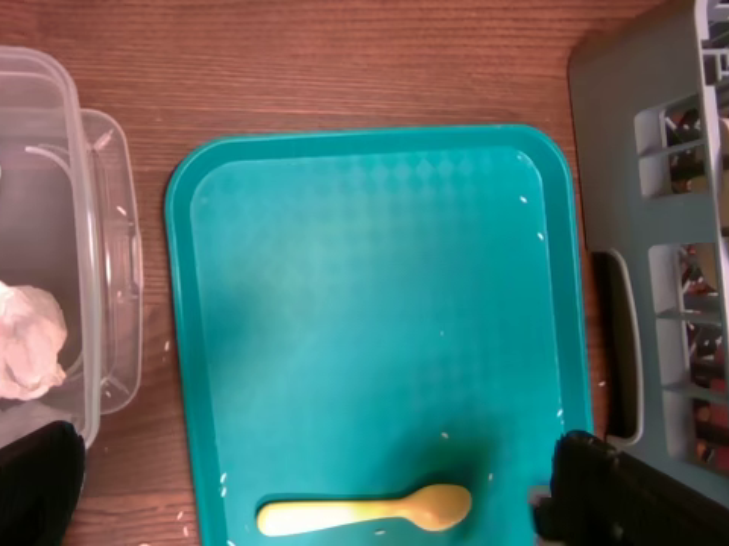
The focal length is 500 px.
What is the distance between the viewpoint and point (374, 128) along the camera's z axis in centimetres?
36.1

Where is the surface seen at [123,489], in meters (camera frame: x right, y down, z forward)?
(-0.157, 0.141, 0.305)

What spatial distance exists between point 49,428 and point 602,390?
433 millimetres

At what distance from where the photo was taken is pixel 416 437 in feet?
1.21

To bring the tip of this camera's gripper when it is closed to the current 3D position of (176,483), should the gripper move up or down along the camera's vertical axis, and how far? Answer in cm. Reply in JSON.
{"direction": "down", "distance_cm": 10.6}

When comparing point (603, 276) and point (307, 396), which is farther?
point (603, 276)

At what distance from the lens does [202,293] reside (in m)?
0.32

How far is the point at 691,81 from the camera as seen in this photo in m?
0.33

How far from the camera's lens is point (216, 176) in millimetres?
322

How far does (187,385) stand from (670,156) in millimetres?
355

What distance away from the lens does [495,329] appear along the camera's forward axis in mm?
391

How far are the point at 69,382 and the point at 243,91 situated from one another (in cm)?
21.9

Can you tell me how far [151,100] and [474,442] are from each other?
337 mm

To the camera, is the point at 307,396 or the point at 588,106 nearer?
the point at 307,396

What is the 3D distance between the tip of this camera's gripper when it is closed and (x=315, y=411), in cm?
25.9

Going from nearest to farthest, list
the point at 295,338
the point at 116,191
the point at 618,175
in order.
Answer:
1. the point at 116,191
2. the point at 295,338
3. the point at 618,175

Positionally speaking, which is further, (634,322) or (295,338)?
(634,322)

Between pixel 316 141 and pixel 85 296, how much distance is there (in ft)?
0.61

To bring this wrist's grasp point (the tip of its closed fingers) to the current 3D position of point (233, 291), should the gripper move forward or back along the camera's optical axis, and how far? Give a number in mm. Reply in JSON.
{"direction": "forward", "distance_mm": 231}

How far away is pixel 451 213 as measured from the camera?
379 millimetres

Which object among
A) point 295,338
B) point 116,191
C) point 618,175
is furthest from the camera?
point 618,175

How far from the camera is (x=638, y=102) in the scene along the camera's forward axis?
1.188ft

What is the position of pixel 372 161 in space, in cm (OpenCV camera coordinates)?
(0.5, -8.0, 35.8)

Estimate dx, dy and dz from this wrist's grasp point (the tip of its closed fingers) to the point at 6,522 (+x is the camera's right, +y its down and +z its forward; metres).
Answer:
(-0.044, 0.004, -0.025)

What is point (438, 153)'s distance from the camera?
1.230 ft

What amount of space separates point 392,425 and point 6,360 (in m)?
0.25

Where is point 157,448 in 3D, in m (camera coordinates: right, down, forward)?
(-0.136, 0.115, 0.312)
